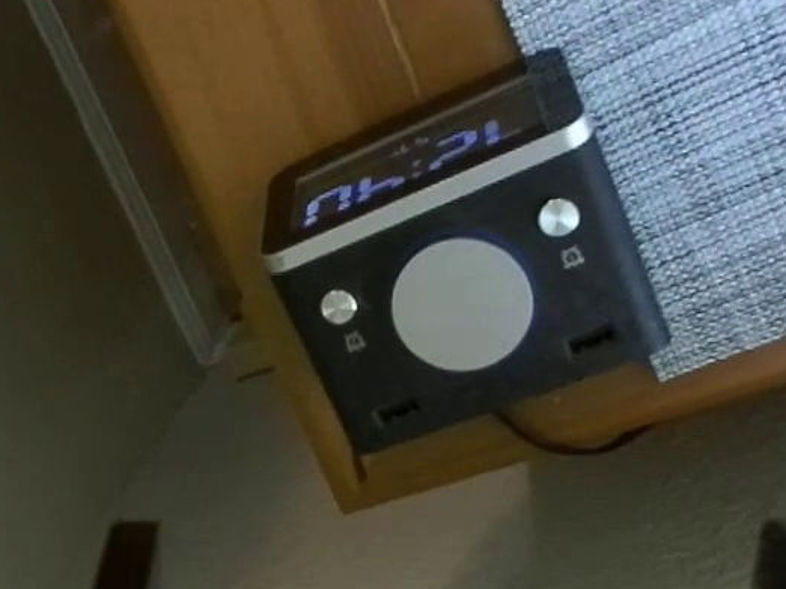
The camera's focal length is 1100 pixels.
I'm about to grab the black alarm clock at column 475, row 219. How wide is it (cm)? 9.6
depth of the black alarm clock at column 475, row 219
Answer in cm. 30.0
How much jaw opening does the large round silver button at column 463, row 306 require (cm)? 3.9
